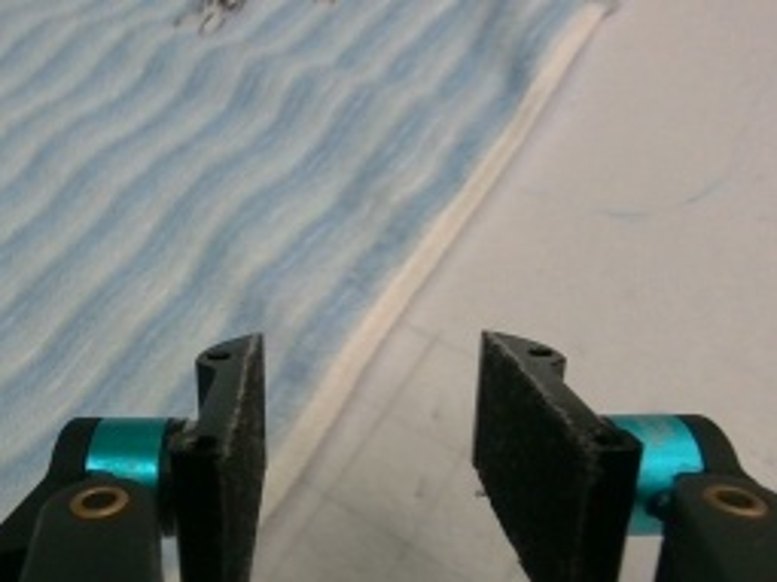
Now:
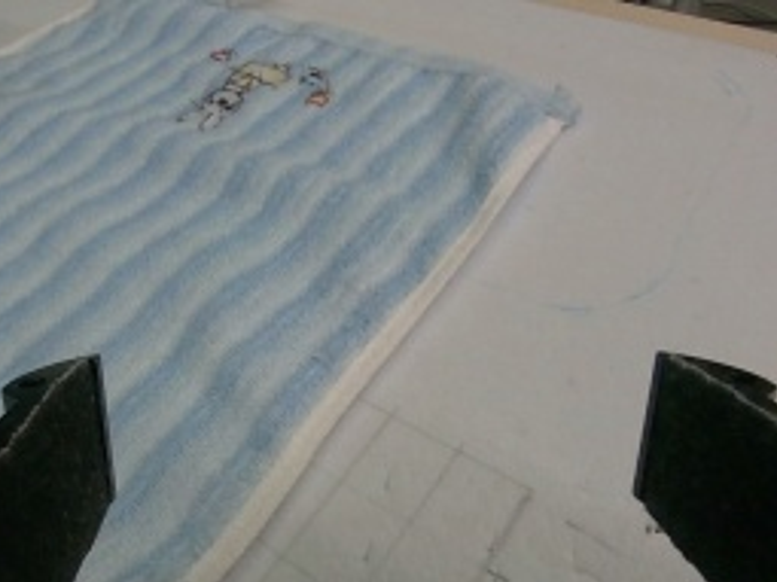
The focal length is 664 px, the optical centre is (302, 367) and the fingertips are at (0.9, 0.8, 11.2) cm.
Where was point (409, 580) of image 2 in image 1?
[468, 515]
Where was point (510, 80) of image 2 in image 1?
out of view
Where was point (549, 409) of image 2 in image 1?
[607, 325]
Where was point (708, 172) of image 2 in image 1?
[769, 56]
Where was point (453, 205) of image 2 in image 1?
[489, 105]
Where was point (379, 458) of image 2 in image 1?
[425, 386]
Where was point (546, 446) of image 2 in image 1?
[606, 365]
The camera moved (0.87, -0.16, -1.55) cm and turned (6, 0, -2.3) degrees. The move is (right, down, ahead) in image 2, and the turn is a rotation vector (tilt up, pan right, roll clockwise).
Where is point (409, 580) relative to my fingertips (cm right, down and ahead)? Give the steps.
In image 1: (468, 515)
Lens distortion: small
Without the rotation = (468, 515) rotated by (-6, 0, 2.3) degrees = (465, 597)
Disparity in x = 465 - 409 = 56 px
Pixels from centre = 465 - 302 = 163 px
Depth = (focal length × move right - pixels from centre × move ahead) / disparity = (664 × 0.87 - 163 × (-1.55)) / 56 = (577.68 - (-252.65)) / 56 = 830.33 / 56 = 14.8 cm
Right of the camera = (x - centre x) × depth / focal length = (409 - 302) × 14.8 / 664 = 2.4 cm
Down from the camera = (y - centre y) × depth / focal length = (580 - 367) × 14.8 / 664 = 4.7 cm
From the fingertips = (right, down, depth) - fingertips = (2.4, 4.7, 14.8) - (0.9, 0.8, 11.2) = (1.5, 3.9, 3.6) cm
Would the fingertips close on that exact spot? no
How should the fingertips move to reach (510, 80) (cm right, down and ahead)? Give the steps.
In image 1: out of view, so can't triangulate
Depth ≈ 28.4 cm
Right of the camera ≈ 9.0 cm
Down from the camera ≈ -12.4 cm
From the fingertips = (right, down, depth) - fingertips = (9.0, -12.4, 28.4) - (0.9, 0.8, 11.2) = (8.1, -13.2, 17.2) cm
Would the fingertips close on that exact spot? no
